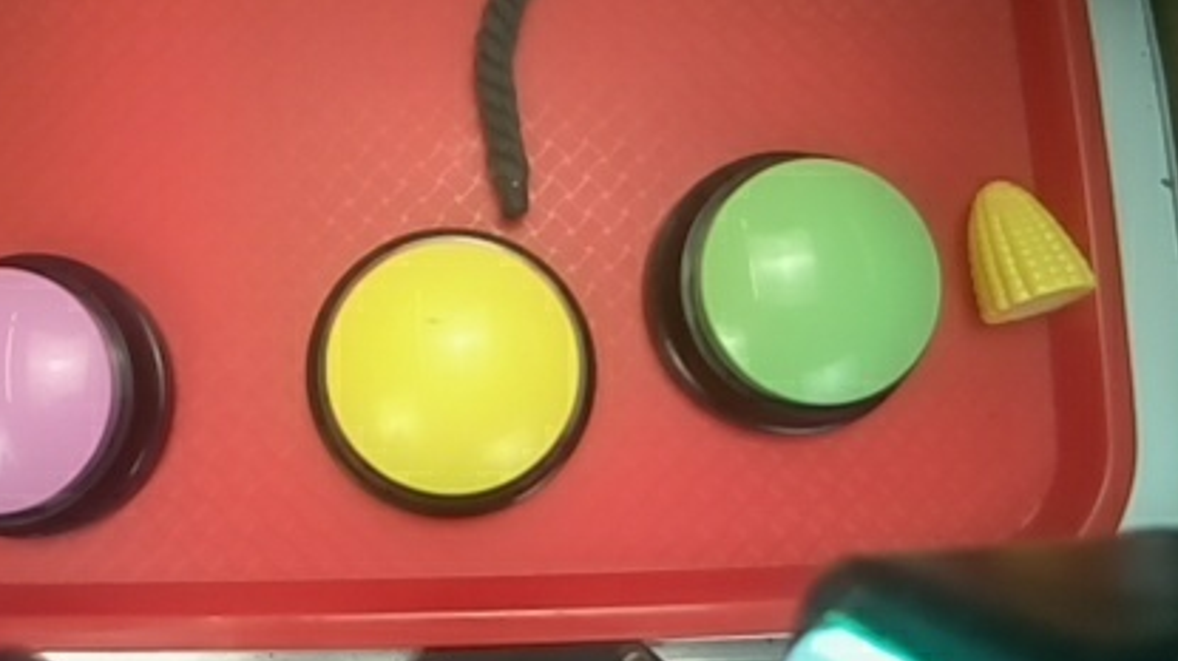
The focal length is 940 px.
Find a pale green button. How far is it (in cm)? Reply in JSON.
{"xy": [813, 279], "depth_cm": 25.8}
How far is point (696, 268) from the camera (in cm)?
26.4
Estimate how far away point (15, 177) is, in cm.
29.2
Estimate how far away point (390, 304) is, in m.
0.254
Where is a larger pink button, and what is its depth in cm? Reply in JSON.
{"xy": [4, 390], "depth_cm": 24.7}
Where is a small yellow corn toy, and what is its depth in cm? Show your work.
Pixel: (1026, 253)
Edge pixels: (968, 260), (1067, 236)
Span in pixels = sqrt((1067 - 968)^2 + (260 - 236)^2) = 102 px
Actual span ≈ 2.9 cm
Distance from the camera = focal length * actual span / span in pixels = 940 * 2.9 / 102 = 26.7 cm
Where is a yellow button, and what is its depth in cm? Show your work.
Pixel: (449, 367)
Edge pixels: (344, 458), (561, 281)
Span in pixels = sqrt((561 - 344)^2 + (458 - 281)^2) = 280 px
Actual span ≈ 7.7 cm
Distance from the camera = focal length * actual span / span in pixels = 940 * 7.7 / 280 = 25.9 cm
